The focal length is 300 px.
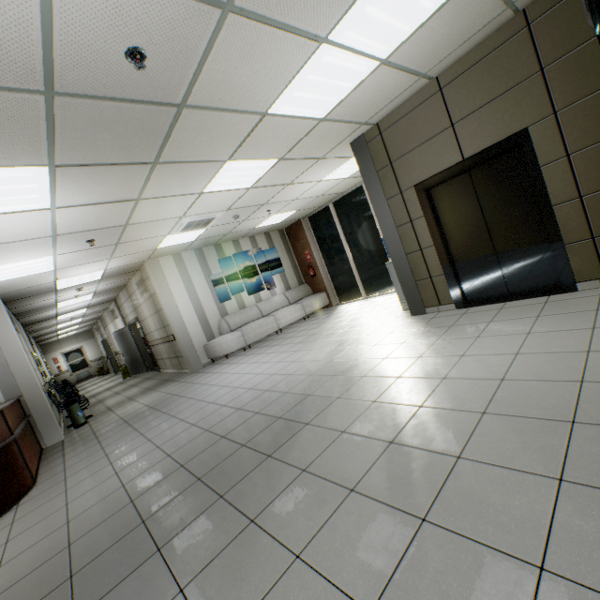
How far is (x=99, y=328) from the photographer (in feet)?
61.4

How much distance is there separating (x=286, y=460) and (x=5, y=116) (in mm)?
3426

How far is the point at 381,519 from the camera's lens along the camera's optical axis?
65.5 inches

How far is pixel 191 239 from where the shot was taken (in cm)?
767

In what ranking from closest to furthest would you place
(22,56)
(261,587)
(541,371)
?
(261,587) < (22,56) < (541,371)

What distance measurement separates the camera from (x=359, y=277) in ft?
31.8

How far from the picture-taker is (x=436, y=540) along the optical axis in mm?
1443

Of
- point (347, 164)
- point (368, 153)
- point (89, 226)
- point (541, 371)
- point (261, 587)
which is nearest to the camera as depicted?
point (261, 587)

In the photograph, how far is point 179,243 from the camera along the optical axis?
7582 millimetres

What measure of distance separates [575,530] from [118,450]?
16.7 ft

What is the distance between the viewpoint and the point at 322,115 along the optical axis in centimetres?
397

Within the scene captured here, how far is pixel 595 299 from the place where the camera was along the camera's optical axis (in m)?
3.34

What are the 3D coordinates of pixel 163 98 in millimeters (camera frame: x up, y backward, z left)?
(1760, -2625, 1194)

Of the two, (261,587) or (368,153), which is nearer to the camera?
(261,587)

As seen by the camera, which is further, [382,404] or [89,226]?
[89,226]

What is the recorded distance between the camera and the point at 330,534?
5.55 feet

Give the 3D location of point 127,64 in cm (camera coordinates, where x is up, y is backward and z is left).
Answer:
(170, -217, 125)

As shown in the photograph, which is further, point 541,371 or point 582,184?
point 582,184

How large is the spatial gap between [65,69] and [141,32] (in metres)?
0.58

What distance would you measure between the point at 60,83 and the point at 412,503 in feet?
11.7

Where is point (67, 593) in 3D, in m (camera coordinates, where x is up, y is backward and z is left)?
(-1.96, -2.00, 1.55)

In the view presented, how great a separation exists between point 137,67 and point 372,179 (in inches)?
155

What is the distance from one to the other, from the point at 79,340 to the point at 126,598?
2441cm
